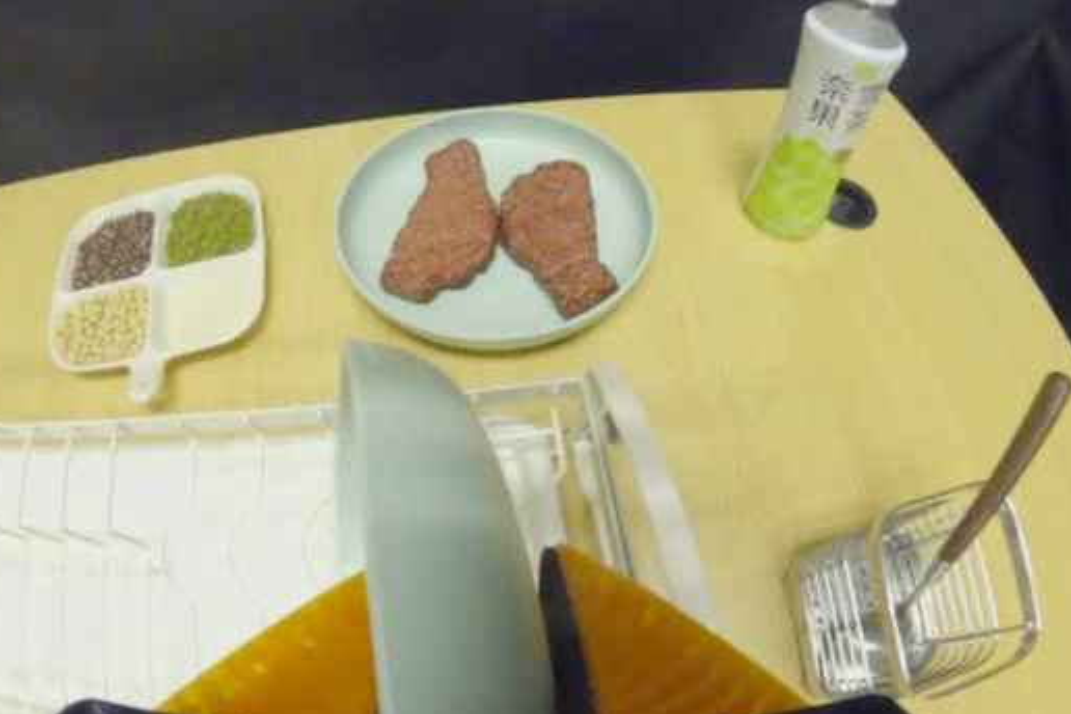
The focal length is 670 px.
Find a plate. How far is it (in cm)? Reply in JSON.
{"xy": [490, 316], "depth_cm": 40.8}
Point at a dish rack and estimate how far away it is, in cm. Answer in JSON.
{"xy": [84, 555], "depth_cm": 29.7}
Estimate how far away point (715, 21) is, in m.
0.611
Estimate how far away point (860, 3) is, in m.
0.293
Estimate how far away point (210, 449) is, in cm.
34.2
